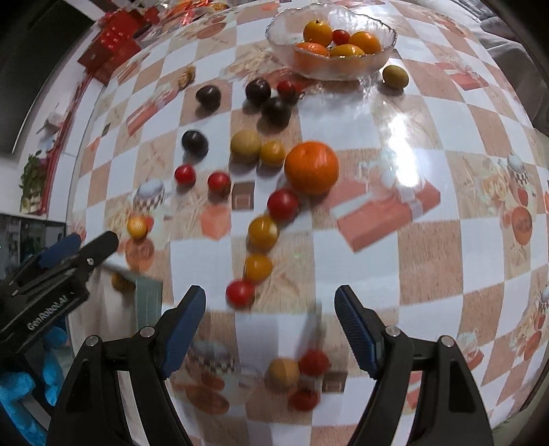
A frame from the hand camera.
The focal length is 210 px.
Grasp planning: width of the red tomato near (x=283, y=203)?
roughly 22 millimetres
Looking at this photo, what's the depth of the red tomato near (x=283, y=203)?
roughly 145 millimetres
